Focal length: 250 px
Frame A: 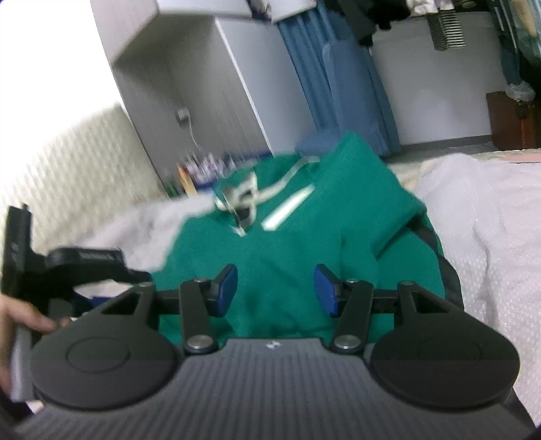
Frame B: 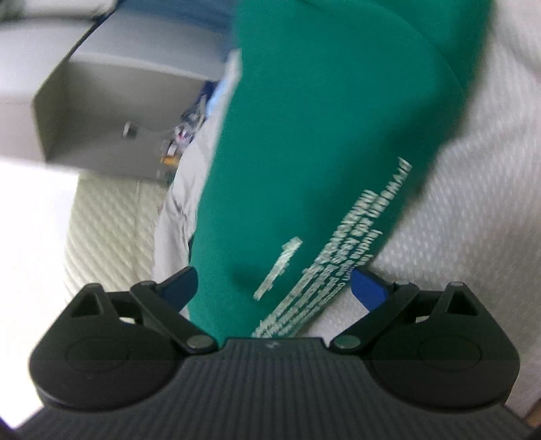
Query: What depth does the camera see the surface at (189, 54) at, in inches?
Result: 48.4 inches
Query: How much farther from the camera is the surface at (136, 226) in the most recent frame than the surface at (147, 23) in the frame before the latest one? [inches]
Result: 13.7 inches
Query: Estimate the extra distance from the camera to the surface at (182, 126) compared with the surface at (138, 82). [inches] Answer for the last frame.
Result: 12.0 inches
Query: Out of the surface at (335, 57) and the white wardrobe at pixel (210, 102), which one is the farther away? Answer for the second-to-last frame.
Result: the white wardrobe at pixel (210, 102)
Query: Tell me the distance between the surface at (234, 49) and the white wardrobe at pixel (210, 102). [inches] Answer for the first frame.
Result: 13.1 inches
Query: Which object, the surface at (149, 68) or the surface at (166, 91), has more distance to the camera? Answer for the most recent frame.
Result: the surface at (166, 91)
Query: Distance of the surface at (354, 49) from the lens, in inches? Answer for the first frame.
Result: 46.3 inches
